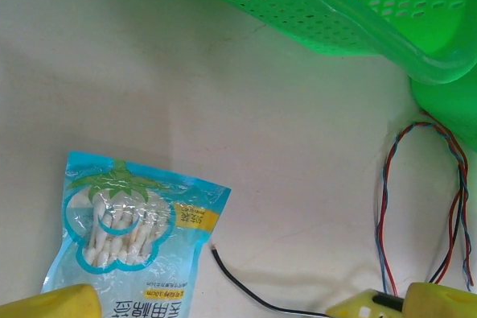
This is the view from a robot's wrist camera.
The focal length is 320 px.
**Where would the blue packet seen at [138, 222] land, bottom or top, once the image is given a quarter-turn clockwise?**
top

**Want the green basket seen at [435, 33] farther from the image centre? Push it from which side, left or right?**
left

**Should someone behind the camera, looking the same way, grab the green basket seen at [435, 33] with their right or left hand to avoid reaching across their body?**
right

